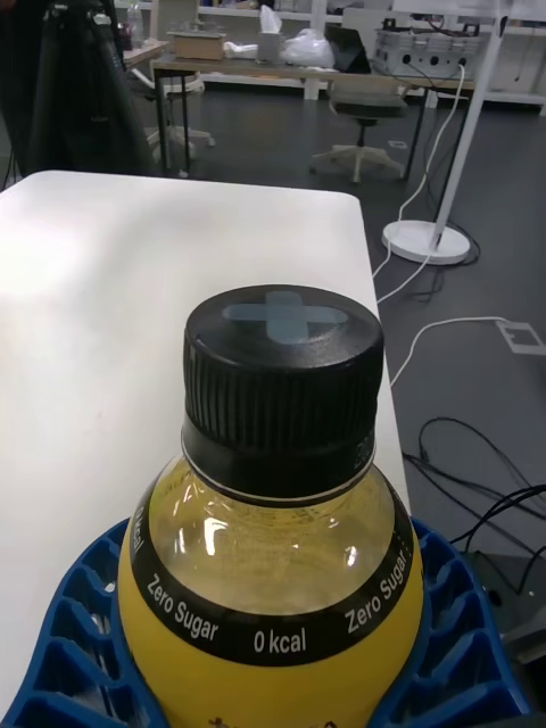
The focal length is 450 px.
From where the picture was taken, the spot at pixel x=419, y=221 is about 2.52 meters away.
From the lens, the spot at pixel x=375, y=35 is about 2.28 meters away.
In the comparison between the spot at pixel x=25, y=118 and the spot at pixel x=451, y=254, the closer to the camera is the spot at pixel x=25, y=118.
